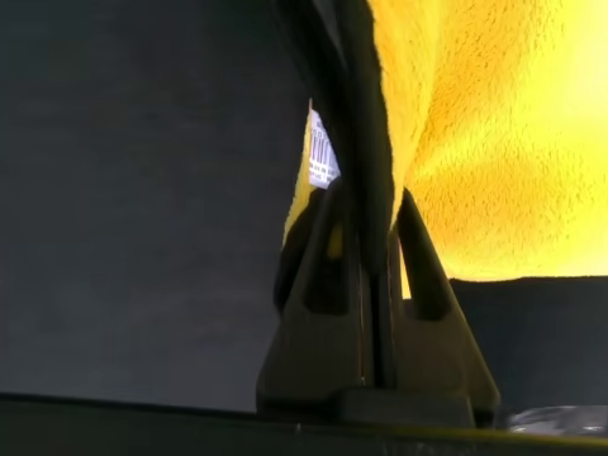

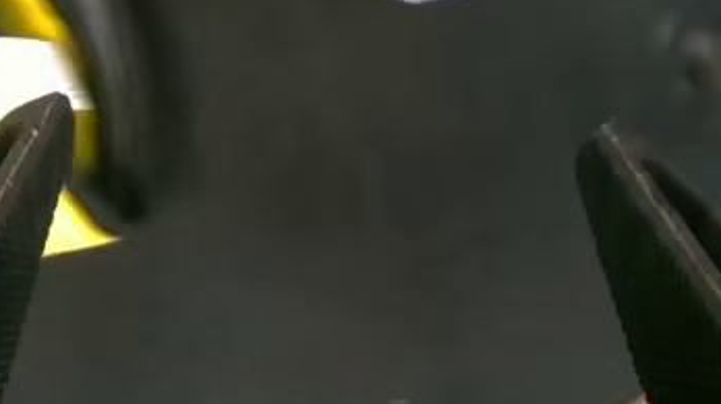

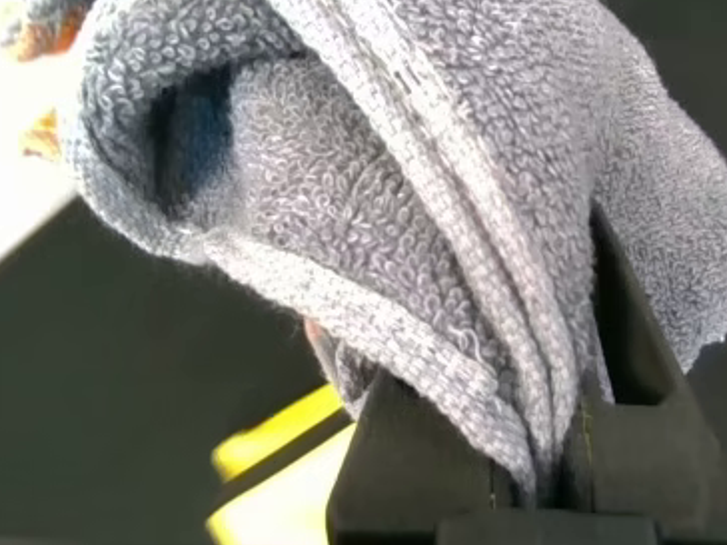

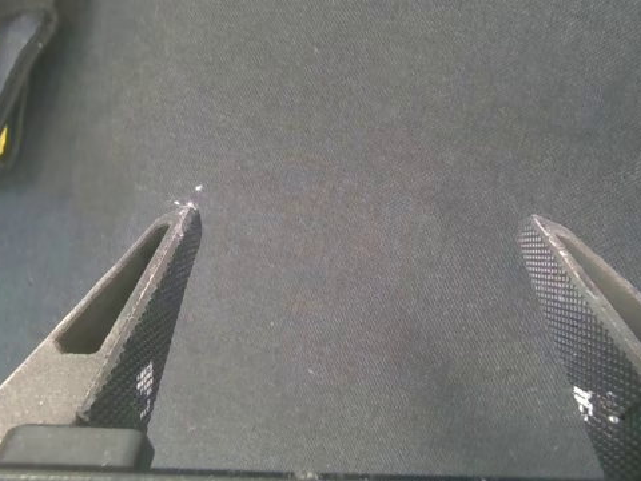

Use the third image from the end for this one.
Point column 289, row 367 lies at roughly 0.301 metres from the camera.
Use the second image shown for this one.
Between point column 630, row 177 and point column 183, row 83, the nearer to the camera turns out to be point column 630, row 177.
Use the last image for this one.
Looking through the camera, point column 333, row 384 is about 0.243 metres away.
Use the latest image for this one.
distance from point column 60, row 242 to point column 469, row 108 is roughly 0.272 metres
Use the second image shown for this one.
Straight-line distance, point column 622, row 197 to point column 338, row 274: 0.197 metres.
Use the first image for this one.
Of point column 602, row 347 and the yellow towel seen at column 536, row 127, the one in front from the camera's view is the yellow towel seen at column 536, row 127.
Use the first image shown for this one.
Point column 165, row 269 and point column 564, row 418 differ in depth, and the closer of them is point column 165, row 269.
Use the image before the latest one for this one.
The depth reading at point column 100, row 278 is 0.385 metres.
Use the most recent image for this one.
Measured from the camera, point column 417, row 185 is 0.232 metres away.
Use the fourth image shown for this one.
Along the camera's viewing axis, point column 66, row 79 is 0.297 metres out.
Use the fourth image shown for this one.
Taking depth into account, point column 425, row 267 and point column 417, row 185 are 0.044 metres apart.
